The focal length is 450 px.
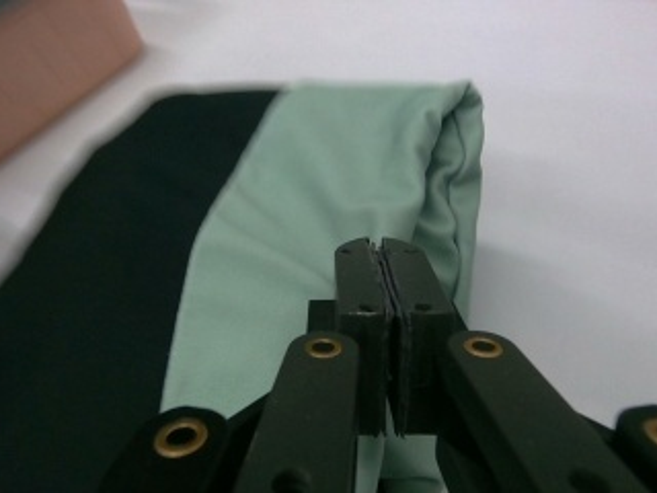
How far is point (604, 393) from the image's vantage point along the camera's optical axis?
144 millimetres

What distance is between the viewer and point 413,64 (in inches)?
10.96

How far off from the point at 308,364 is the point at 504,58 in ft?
0.845

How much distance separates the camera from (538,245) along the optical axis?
18.3cm

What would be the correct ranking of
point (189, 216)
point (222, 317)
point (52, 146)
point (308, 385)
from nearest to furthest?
point (308, 385) → point (222, 317) → point (189, 216) → point (52, 146)

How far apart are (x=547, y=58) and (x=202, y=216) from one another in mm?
215

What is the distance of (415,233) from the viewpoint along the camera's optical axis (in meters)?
0.172

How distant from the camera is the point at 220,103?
295 millimetres

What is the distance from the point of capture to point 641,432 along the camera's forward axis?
5.4 centimetres

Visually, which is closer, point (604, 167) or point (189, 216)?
point (604, 167)

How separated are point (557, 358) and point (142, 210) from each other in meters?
0.214

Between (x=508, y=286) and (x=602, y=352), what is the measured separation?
0.128ft

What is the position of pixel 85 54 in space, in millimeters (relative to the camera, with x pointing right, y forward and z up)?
(-177, 325, 140)

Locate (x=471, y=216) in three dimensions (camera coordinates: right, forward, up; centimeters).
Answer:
(5.6, 17.3, 1.2)

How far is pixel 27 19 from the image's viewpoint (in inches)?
11.28

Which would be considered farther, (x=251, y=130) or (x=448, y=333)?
(x=251, y=130)

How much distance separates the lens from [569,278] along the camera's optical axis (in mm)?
171
